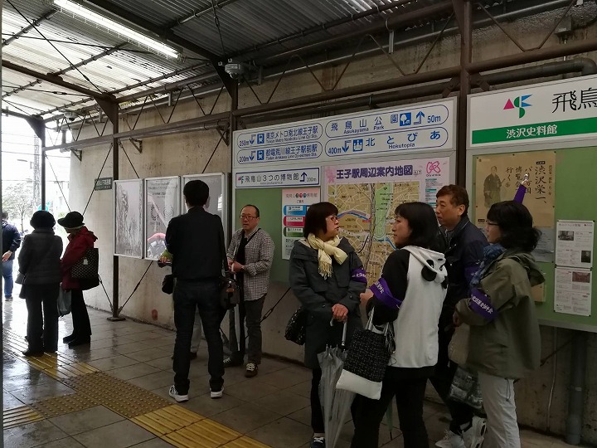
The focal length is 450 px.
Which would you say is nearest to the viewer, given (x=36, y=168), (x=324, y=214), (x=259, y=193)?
(x=324, y=214)

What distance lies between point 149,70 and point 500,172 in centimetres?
472

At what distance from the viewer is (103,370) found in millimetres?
4617

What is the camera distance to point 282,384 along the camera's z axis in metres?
4.22

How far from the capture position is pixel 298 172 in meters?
4.31

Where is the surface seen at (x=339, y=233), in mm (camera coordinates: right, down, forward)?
(368, 85, 4000)

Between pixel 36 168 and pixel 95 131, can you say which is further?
pixel 36 168

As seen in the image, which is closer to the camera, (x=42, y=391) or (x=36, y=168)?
(x=42, y=391)

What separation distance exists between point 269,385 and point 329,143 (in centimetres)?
232

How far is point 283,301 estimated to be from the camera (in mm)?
5023

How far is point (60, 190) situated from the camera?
8891mm

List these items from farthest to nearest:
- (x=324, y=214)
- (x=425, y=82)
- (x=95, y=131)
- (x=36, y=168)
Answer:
(x=36, y=168)
(x=95, y=131)
(x=425, y=82)
(x=324, y=214)

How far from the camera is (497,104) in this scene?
3137 millimetres

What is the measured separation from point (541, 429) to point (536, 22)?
3.06 metres

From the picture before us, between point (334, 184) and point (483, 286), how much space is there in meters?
2.00

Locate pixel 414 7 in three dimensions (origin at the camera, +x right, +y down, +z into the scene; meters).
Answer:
(0.99, -1.85, 3.81)

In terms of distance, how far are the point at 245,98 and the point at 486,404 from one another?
4.31m

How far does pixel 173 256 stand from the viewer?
145 inches

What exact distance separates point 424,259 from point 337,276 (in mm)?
774

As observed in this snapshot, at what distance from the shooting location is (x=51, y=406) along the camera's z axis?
3.69 meters

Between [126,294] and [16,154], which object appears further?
[16,154]

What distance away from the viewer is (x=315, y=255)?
2.72m

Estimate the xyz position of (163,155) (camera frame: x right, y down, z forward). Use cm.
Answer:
(-200, -102, 664)
